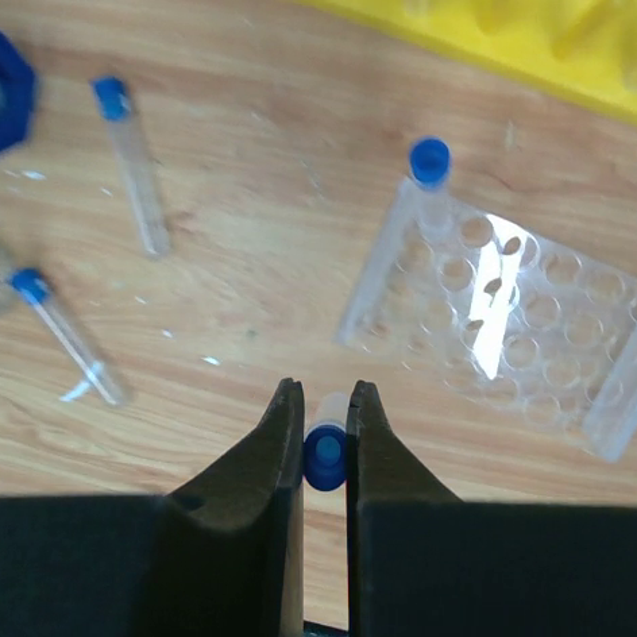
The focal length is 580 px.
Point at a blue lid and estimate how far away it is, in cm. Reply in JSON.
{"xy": [111, 91], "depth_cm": 26.1}
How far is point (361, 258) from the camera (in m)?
0.275
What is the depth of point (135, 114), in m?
0.271
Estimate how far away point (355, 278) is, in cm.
27.7
